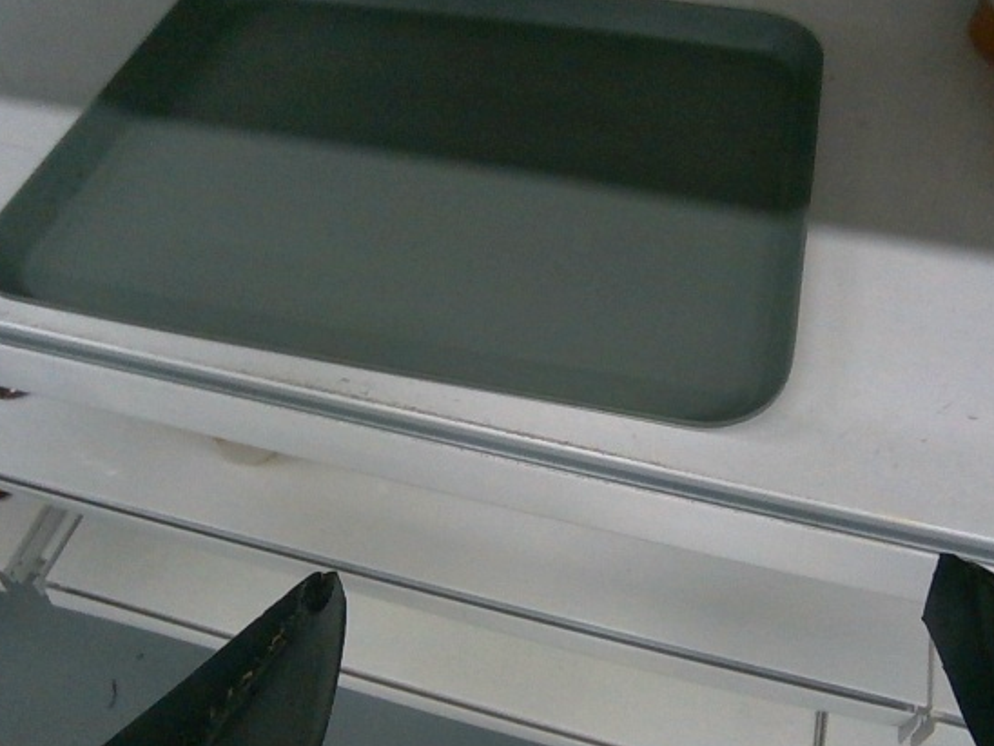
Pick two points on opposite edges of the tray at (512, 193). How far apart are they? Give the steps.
Actual size: about 35.6 cm
Edge pixels: (62, 141), (803, 227)
Size in the image = sqrt((803 - 62)^2 + (227 - 141)^2) = 746 px
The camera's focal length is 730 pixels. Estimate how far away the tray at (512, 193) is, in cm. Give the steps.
Depth = focal length * actual size / size in the image = 730 * 35.6 / 746 = 34.8 cm
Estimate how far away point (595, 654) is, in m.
0.522
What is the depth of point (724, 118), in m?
0.351
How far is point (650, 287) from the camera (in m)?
0.301
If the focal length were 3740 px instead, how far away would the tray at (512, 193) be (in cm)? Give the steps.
Depth = focal length * actual size / size in the image = 3740 * 35.6 / 746 = 178.5 cm
